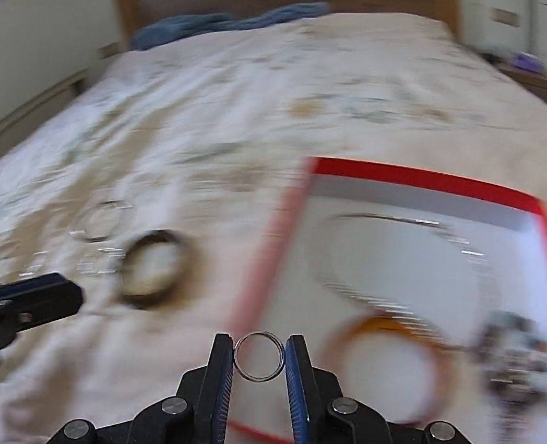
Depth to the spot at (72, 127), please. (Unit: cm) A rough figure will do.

76

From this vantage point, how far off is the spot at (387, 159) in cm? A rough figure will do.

31

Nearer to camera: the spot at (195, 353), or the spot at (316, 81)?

spot at (195, 353)

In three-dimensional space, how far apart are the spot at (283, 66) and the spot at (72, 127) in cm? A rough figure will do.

60

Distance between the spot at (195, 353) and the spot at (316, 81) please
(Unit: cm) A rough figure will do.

55

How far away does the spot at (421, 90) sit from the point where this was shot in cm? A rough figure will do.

51

